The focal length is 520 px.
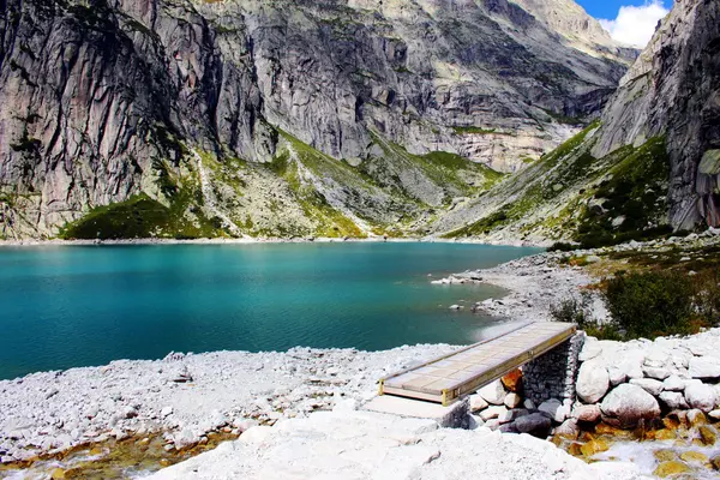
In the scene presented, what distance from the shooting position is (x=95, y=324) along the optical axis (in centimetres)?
4600

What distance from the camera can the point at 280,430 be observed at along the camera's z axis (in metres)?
13.6

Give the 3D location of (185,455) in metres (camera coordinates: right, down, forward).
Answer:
(-6.35, 7.83, 19.00)

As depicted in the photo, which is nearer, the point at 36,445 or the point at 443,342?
the point at 36,445

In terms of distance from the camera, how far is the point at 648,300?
96.4ft

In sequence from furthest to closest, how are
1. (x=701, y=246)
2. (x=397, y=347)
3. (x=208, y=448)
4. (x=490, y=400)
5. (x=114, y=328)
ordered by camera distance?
(x=701, y=246) → (x=114, y=328) → (x=397, y=347) → (x=490, y=400) → (x=208, y=448)

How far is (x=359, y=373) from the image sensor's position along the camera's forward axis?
27656mm

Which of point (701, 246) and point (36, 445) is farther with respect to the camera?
point (701, 246)

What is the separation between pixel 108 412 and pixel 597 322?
1155 inches

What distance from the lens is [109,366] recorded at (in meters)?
30.7

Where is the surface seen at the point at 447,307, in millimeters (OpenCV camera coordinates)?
(8682, 6766, 52156)

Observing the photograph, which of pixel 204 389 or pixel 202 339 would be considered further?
pixel 202 339

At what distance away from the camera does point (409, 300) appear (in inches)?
2247

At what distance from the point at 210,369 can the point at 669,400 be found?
884 inches

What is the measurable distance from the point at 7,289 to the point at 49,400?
5275 centimetres

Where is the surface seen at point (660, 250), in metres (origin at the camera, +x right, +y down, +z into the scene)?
(37.28, 1.26, 64.81)

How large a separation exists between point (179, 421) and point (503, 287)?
49.3 meters

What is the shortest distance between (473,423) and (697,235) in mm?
68733

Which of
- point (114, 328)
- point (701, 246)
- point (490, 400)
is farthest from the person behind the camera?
point (701, 246)

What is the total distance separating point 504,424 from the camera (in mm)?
21453

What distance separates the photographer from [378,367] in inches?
1136

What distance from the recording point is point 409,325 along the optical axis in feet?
146

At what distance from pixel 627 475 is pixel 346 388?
49.1ft
